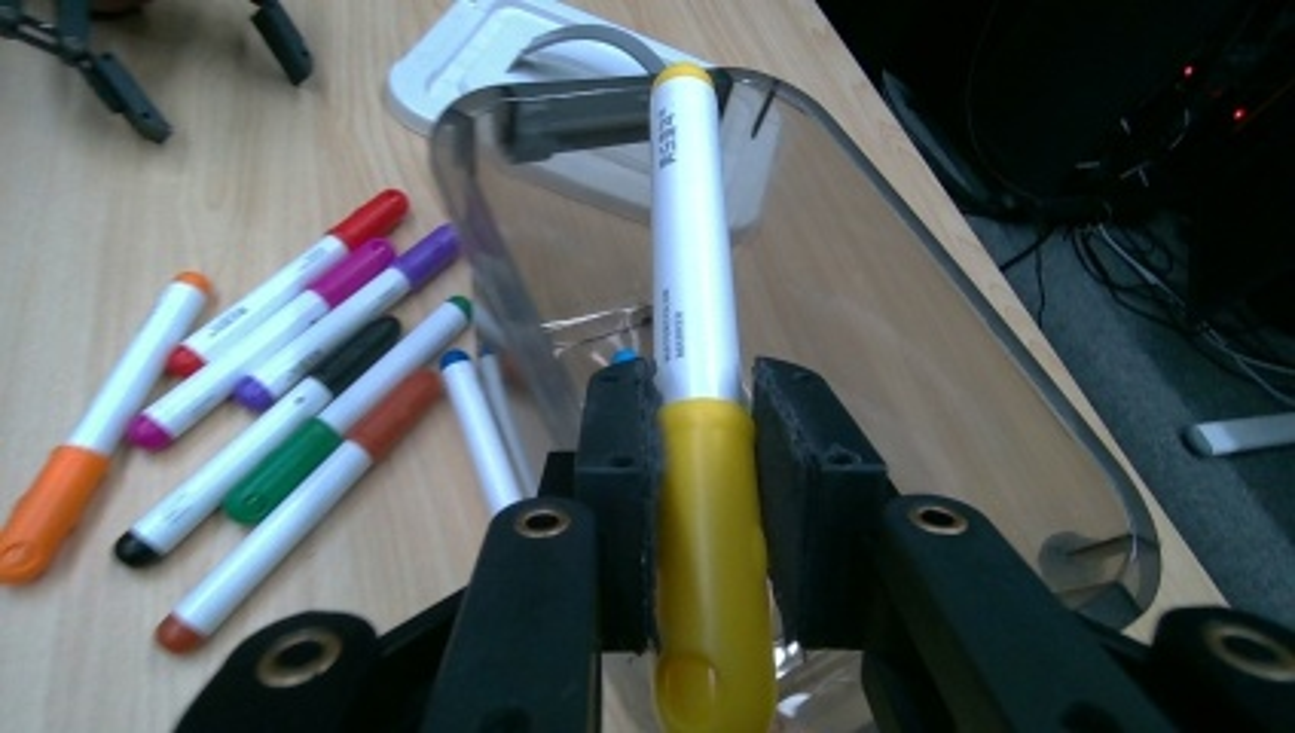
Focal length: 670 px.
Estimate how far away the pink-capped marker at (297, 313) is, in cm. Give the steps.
True span: about 13.3 cm
Opposite edges: (135, 444), (387, 242)
Apparent span = sqrt((387 - 135)^2 + (444 - 242)^2) = 323 px
Distance from the camera = focal length * true span / apparent span = 670 * 13.3 / 323 = 27.6 cm
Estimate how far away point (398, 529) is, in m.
0.268
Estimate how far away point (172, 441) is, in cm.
25.8
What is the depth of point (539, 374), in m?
0.175
